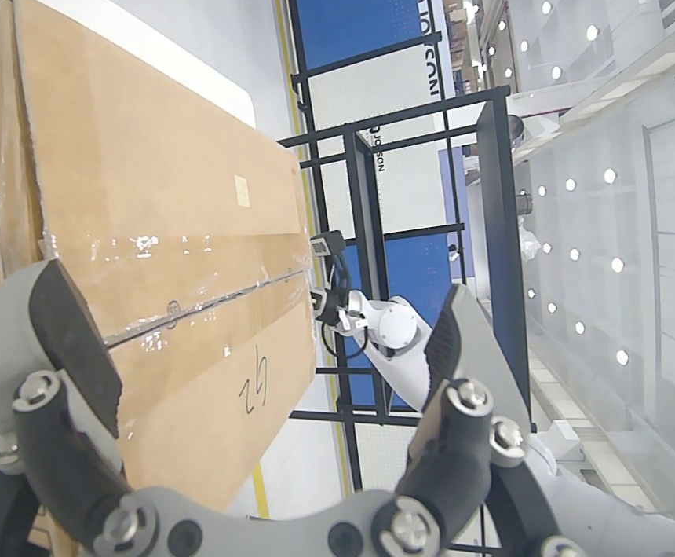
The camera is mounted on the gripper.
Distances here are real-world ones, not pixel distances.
The direct distance between the point at column 363, row 468 and the point at column 248, row 496 works out to 1.8 m.
Looking through the camera, the point at column 285, row 453 is about 2.2 m away.
Along the camera's viewing axis, the point at column 567, row 168 is 5.1 m out.
The estimated depth of the point at column 363, row 468 from the camera is 3.3 m.
As far as I can tell, the point at column 506, row 5 is 4.7 m from the camera.
From where the picture was taken, the point at column 248, row 496 is about 1.7 m away.
